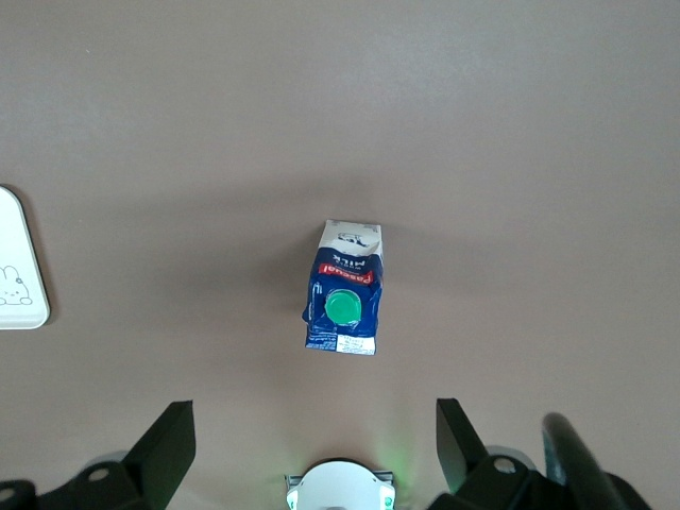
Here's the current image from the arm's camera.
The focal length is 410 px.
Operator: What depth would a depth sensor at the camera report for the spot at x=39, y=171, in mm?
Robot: 557 mm.
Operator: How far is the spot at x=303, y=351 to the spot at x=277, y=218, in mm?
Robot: Estimated: 210 mm.
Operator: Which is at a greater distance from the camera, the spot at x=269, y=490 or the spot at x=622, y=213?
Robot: The spot at x=269, y=490 is the farther one.
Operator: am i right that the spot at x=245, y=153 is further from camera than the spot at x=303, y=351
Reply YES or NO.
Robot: NO.
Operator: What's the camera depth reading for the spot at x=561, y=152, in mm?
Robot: It's about 521 mm away.
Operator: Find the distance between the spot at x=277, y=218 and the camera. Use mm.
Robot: Around 565 mm.
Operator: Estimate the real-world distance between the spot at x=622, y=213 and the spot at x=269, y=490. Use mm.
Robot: Roughly 715 mm in a straight line.
